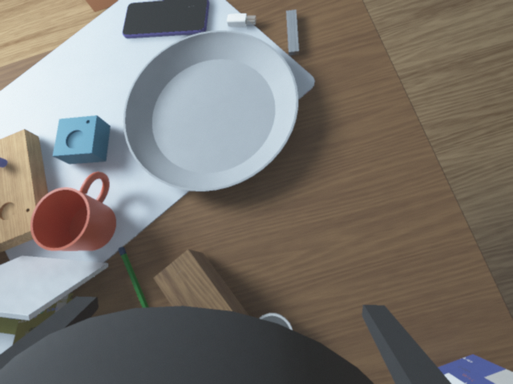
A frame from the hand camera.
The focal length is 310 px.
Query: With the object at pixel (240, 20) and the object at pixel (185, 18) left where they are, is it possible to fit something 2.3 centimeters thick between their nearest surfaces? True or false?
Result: True
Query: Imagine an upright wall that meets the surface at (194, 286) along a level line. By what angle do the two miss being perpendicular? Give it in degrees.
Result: 0
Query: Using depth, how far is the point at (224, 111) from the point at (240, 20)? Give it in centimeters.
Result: 15.8
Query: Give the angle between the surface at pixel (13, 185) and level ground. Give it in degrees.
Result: 0
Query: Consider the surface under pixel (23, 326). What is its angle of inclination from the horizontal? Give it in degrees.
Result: 90
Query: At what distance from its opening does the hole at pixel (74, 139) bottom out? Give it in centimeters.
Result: 0.4
